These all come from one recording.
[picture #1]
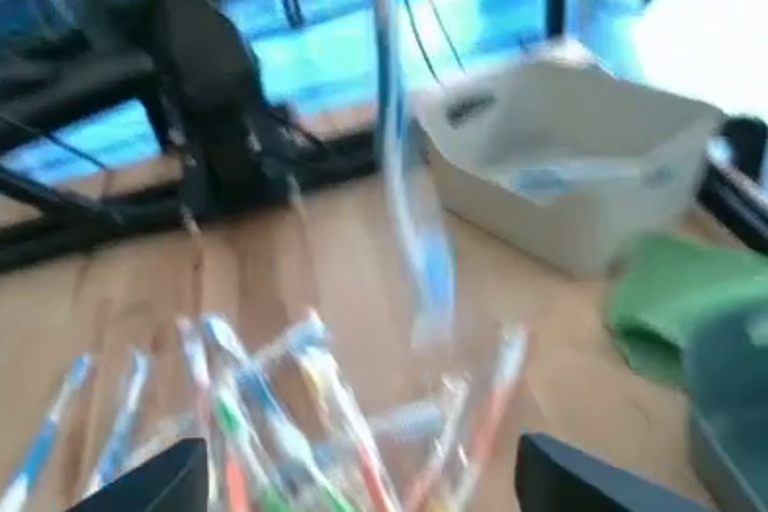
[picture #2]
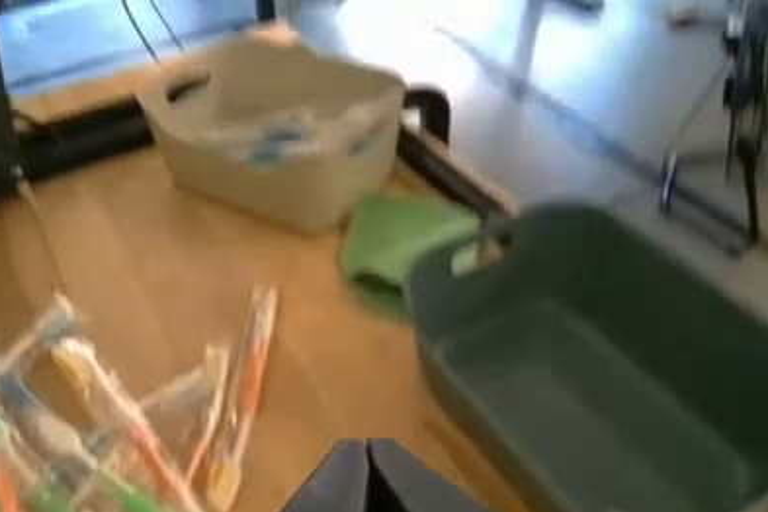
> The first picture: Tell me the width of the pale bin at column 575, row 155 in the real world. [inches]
My estimate is 9.1 inches.
